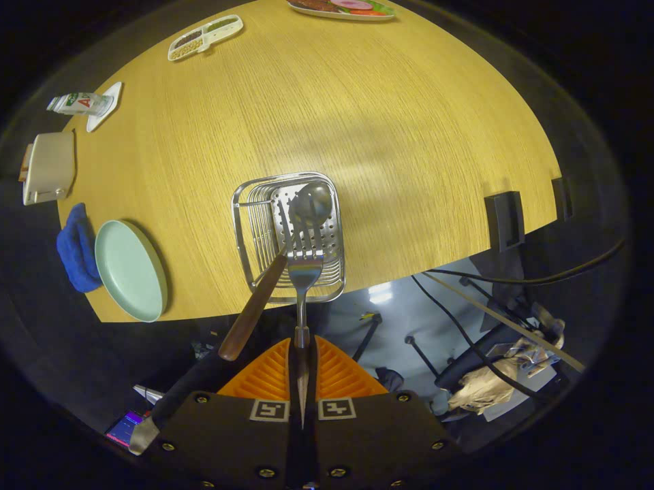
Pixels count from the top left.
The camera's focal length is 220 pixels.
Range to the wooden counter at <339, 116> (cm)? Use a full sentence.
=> Looking through the camera, the wooden counter at <339, 116> is about 21.9 cm away.
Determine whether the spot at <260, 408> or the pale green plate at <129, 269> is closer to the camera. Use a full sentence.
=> Between the spot at <260, 408> and the pale green plate at <129, 269>, the one closer to the camera is the spot at <260, 408>.
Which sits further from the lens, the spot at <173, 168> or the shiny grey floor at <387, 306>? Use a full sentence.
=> Comparing the spot at <173, 168> and the shiny grey floor at <387, 306>, the more distant object is the shiny grey floor at <387, 306>.
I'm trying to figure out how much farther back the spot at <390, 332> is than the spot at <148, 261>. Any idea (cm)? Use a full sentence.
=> The depth gap between the spot at <148, 261> and the farther spot at <390, 332> is 78.4 cm.
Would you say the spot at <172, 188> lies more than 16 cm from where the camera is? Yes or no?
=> Yes.
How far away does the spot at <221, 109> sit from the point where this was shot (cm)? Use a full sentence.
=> Relative to the camera, the spot at <221, 109> sits at a depth of 21.9 cm.
